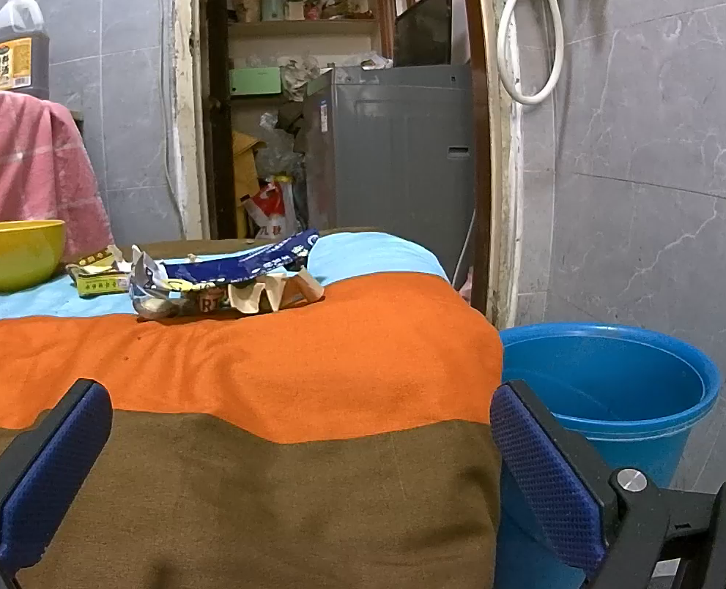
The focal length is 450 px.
* **the point at [639, 277] z-depth:** 75 cm
* **distant one of the point at [533, 162], the point at [232, 154]:** The point at [232, 154]
* **the point at [458, 42] observed depth:** 130 cm
